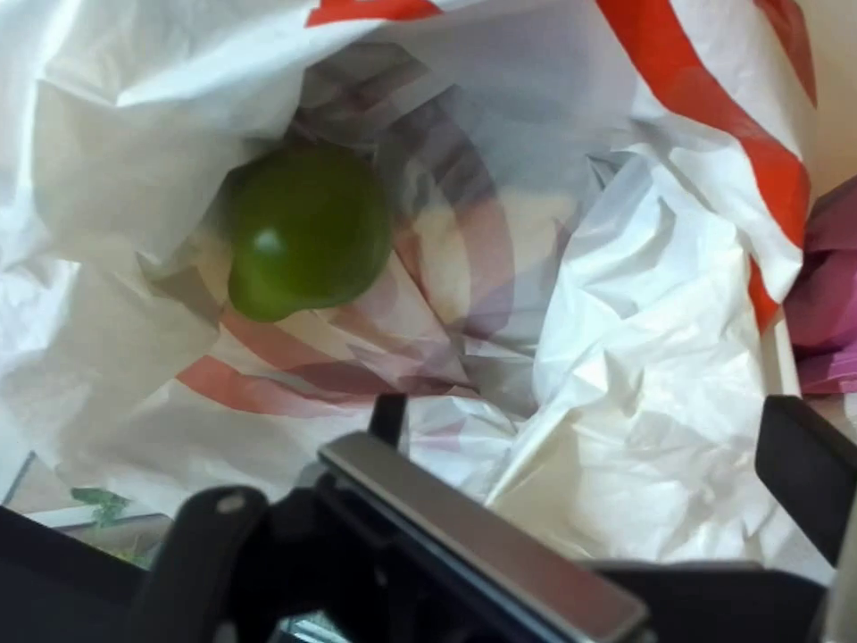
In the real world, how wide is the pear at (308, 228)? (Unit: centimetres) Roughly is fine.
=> 7 cm
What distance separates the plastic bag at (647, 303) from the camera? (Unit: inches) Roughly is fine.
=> 11 in
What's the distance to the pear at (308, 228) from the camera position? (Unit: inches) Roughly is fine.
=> 10 in
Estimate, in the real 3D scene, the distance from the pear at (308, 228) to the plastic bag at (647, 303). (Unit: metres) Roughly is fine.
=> 0.14 m
